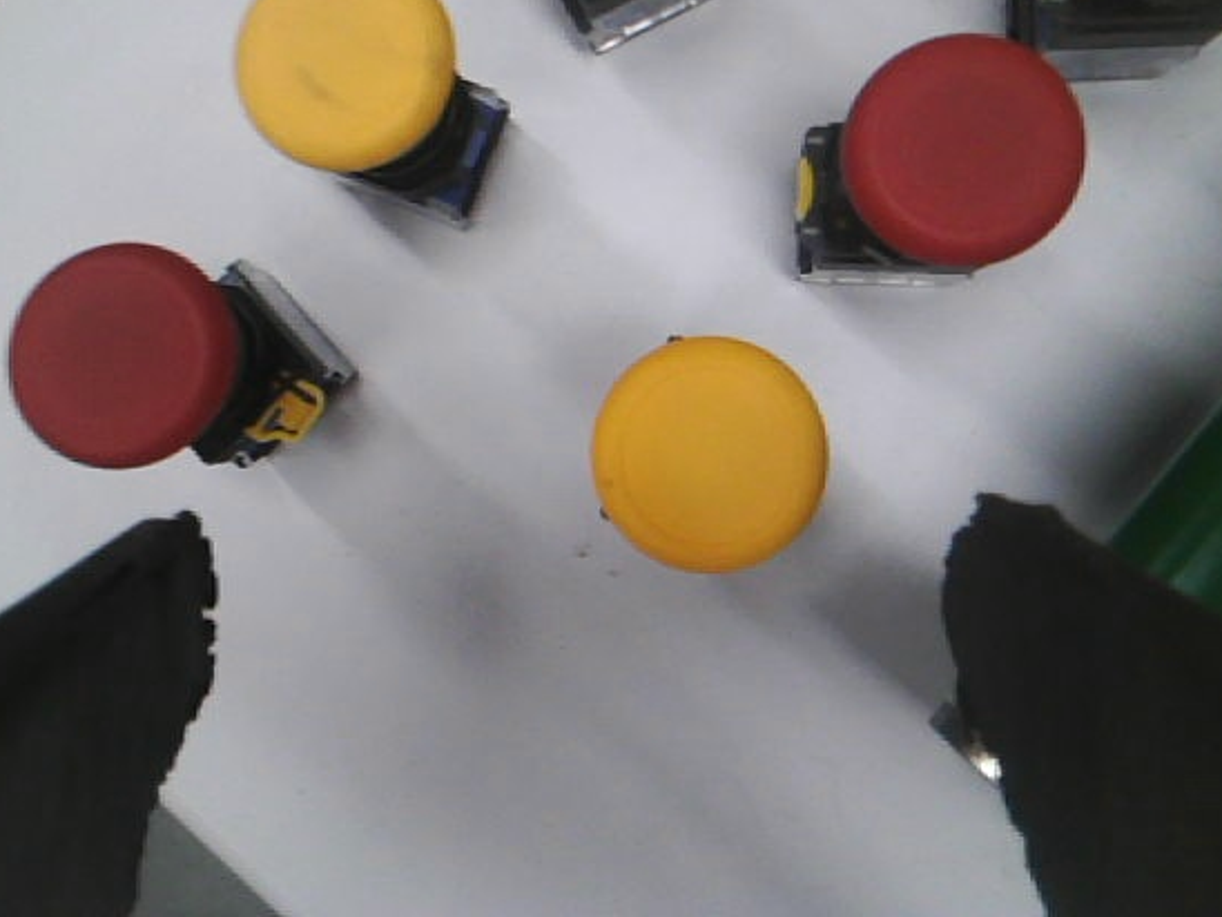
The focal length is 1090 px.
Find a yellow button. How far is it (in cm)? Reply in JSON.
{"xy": [346, 56], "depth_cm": 18.4}
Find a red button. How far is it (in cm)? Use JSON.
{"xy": [123, 358], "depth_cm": 18.3}
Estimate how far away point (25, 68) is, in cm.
26.7
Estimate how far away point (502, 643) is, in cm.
24.8
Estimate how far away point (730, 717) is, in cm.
24.3
